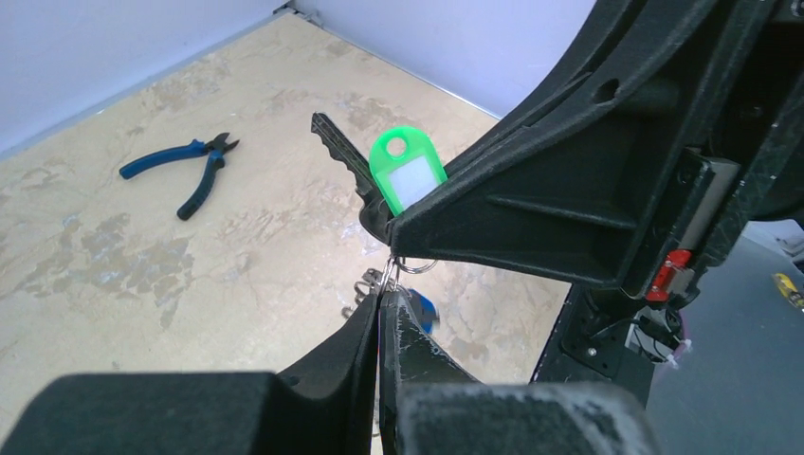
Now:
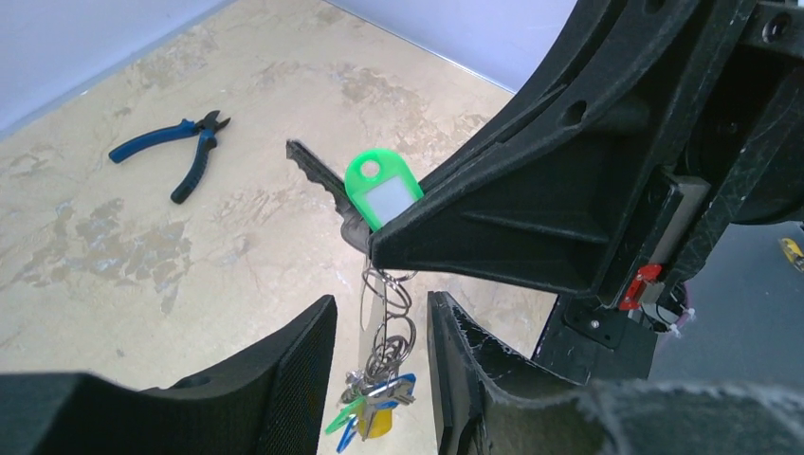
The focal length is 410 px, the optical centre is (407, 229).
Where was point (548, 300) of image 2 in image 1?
[545, 327]
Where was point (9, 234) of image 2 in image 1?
[14, 244]
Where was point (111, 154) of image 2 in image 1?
[121, 171]
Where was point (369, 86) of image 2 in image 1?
[374, 115]
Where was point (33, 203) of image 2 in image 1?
[41, 215]
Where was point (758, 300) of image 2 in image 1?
[755, 334]
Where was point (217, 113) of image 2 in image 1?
[227, 135]
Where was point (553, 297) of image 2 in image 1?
[550, 324]
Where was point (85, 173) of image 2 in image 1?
[95, 188]
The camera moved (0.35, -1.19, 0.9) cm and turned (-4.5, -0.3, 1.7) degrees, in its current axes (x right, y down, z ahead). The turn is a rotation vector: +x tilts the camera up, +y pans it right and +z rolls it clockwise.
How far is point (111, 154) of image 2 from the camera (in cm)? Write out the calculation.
Match in image 1: (121, 171)
Lens distortion: small
With the camera's turn undone = (121, 171) rotated by (4.5, 0.3, -1.7) degrees = (118, 147)
Parallax in x = 118 - 111 = 7 px, too small to triangulate
Depth by eye ≈ 51.6 cm
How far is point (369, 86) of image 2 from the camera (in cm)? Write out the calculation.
Match in image 1: (374, 115)
Lens distortion: small
With the camera's turn undone = (374, 115) rotated by (4.5, 0.3, -1.7) degrees = (371, 81)
Parallax in y = 81 - 86 = -5 px, too small to triangulate
Depth by eye ≈ 65.7 cm
